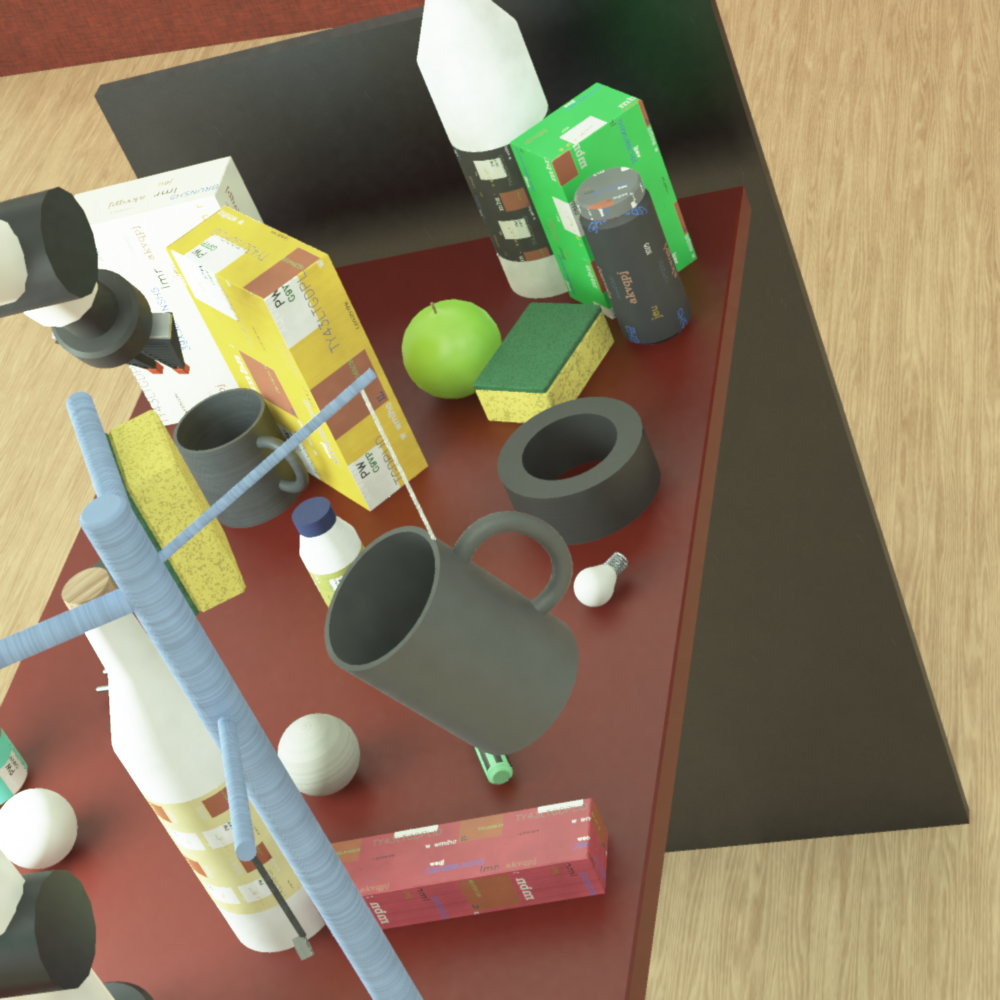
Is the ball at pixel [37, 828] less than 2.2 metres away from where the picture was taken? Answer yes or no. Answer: Yes
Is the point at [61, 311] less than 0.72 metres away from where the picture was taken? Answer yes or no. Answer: No
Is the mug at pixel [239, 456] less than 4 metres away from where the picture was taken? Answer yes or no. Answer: Yes
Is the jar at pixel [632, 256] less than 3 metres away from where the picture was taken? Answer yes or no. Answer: Yes
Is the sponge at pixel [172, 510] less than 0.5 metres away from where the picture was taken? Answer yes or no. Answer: No
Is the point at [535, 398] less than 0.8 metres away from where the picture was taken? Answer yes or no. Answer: No
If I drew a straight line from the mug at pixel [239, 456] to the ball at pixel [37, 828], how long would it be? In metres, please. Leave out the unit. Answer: 0.37
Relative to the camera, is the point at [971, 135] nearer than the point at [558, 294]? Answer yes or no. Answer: No
